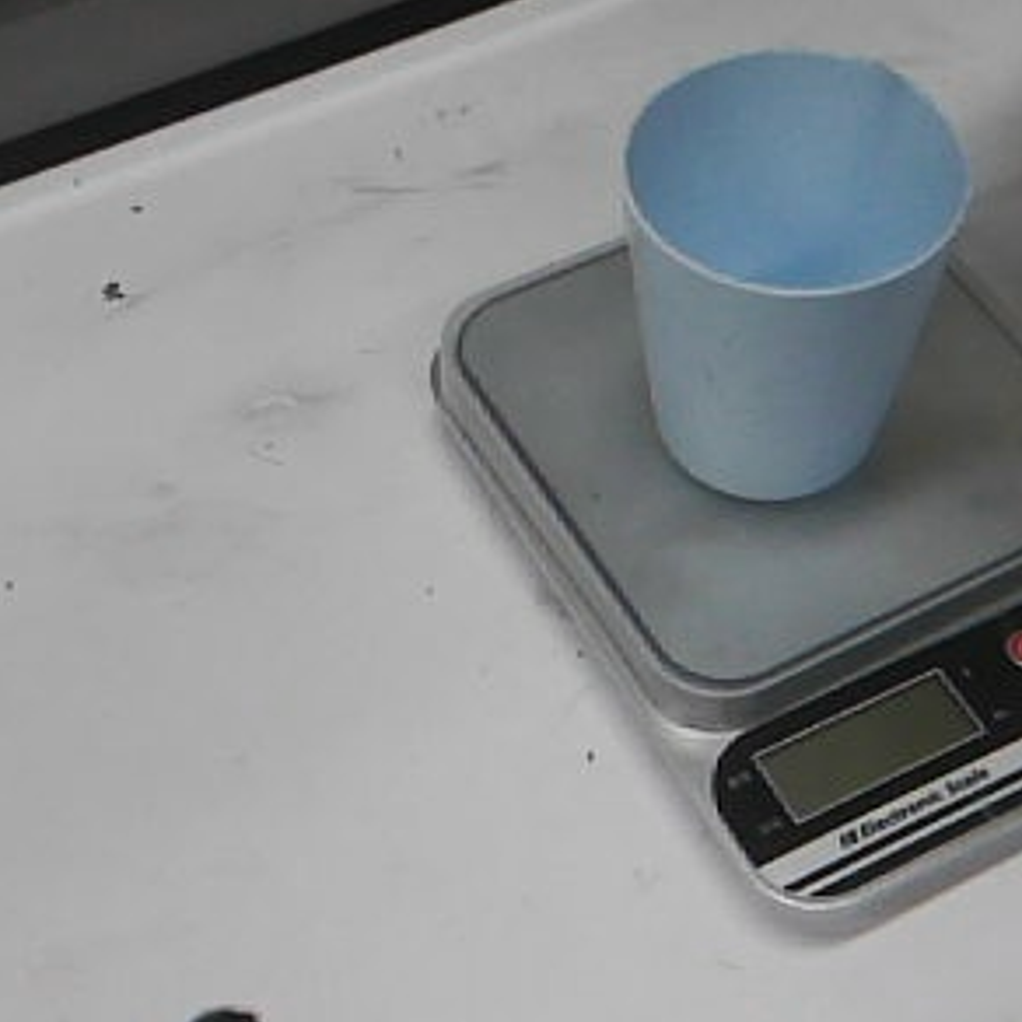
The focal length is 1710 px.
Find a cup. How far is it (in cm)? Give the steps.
Pixel: (792, 180)
Edge pixels: (635, 276), (939, 276)
Apparent span = 939 - 635 = 304 px
Physical span ≈ 6.5 cm
Depth = focal length · physical span / apparent span = 1710 · 6.5 / 304 = 36.6 cm
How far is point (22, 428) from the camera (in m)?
0.486
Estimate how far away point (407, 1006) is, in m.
0.396
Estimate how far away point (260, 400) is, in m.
0.493
